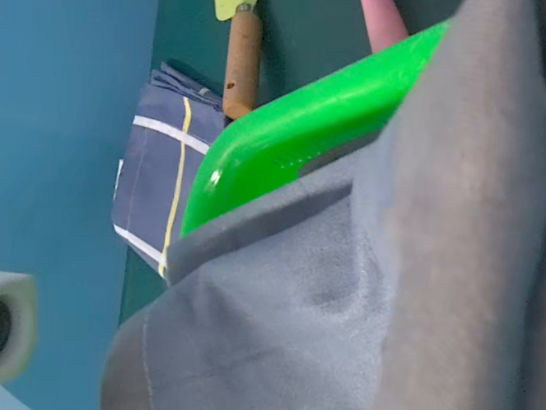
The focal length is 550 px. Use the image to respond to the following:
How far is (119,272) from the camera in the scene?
0.692 metres

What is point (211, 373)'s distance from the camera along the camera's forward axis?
7.41 inches

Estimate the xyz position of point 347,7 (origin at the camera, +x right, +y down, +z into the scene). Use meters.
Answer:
(0.053, -0.121, 0.391)

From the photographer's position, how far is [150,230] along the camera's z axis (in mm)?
584

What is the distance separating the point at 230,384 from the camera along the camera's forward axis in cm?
18.5

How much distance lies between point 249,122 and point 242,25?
0.675ft

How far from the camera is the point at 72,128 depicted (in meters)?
0.657

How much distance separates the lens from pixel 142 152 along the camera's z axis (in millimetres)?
611

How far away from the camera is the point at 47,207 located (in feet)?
2.167

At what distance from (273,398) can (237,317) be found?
2.7cm

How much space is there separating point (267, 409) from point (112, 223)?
1.745ft

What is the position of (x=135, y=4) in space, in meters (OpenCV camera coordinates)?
(-0.123, -0.182, 0.663)

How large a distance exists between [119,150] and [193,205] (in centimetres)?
38.6

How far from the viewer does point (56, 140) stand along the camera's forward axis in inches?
25.71

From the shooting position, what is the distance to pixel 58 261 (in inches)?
26.38

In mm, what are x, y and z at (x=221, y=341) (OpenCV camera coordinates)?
(-15, 41, 189)
